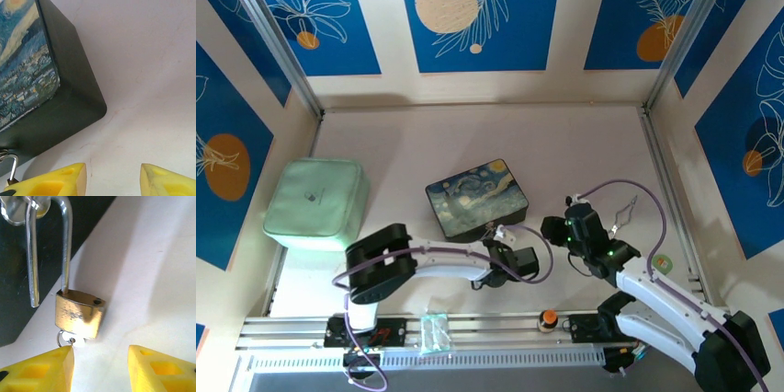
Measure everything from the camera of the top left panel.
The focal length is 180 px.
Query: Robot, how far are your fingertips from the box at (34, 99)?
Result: 3.7 inches
